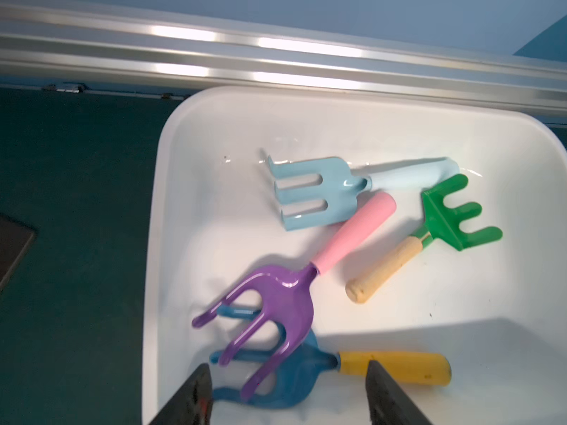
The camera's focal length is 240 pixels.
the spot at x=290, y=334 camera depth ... 7.7in
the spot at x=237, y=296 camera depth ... 8.0in
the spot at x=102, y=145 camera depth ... 9.1in
